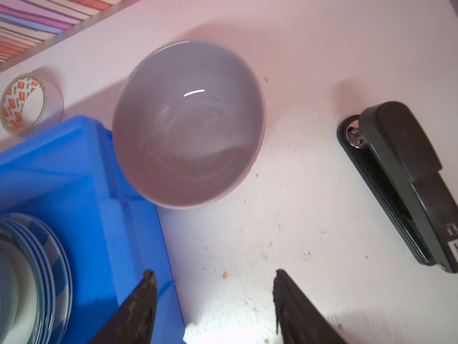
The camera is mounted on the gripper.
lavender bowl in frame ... YES
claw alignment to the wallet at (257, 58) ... not in the image
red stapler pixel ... no red stapler visible
